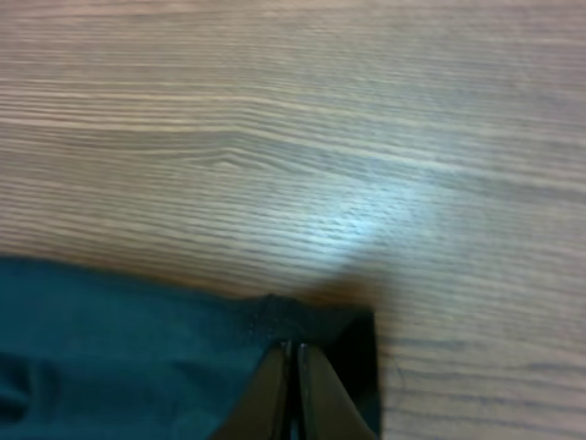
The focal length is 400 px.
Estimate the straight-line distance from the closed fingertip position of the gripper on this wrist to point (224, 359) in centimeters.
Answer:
14.5

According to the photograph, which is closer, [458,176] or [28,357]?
[458,176]

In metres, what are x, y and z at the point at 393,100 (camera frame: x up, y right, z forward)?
(0.069, 0.059, 0.230)

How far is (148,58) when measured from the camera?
0.265 m

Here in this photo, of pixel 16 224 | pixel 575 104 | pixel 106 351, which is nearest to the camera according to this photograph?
pixel 575 104

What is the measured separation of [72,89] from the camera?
0.274 metres

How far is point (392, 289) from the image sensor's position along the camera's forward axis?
0.219 metres

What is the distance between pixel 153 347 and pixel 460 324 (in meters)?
0.176

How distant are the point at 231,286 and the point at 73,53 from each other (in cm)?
20.1

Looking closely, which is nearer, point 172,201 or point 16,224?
point 172,201

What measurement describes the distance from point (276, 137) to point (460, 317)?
0.146 m

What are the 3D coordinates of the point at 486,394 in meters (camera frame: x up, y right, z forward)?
(-0.090, 0.100, 0.204)

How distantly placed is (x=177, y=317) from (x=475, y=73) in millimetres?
222

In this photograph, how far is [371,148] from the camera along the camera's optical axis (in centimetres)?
23.0

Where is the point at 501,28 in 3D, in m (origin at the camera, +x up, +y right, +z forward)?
(0.109, 0.118, 0.223)

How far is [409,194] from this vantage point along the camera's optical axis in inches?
8.77

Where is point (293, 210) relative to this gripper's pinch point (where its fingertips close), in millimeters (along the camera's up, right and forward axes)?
(40, 1, 140)

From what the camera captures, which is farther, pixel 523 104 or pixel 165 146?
pixel 165 146

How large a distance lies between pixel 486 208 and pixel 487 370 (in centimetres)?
8.5

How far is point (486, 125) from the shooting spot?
0.219 metres

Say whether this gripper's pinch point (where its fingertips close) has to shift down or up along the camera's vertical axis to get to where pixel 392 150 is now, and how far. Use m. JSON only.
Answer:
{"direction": "up", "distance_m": 0.074}

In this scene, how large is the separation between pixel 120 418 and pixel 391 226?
201mm

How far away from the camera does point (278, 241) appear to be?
234 millimetres

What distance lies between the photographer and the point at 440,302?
8.41 inches

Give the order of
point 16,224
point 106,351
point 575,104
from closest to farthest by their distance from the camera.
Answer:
1. point 575,104
2. point 106,351
3. point 16,224

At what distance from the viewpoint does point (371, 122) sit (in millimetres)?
231

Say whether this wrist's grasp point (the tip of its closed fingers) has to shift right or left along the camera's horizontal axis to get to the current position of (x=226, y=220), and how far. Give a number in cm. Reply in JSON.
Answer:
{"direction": "left", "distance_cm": 4.0}
